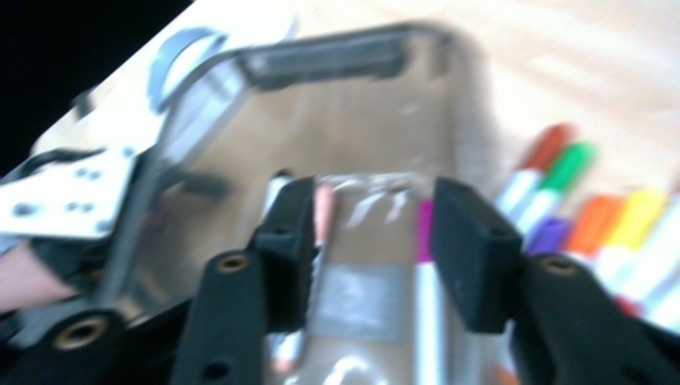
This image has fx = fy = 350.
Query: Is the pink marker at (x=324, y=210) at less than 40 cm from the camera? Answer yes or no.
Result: Yes
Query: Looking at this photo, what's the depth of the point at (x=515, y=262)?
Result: 7.0 cm
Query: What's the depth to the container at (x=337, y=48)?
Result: 18.4 cm
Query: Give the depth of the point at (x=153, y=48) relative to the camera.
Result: 45.0 cm
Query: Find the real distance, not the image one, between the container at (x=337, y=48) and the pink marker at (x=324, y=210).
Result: 13.7 cm
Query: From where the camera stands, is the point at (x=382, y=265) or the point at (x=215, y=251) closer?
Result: The point at (x=382, y=265)
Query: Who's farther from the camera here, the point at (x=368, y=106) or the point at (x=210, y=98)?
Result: The point at (x=368, y=106)
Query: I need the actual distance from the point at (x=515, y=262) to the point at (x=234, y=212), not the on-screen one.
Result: 27.5 cm
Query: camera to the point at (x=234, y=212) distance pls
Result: 31.3 cm
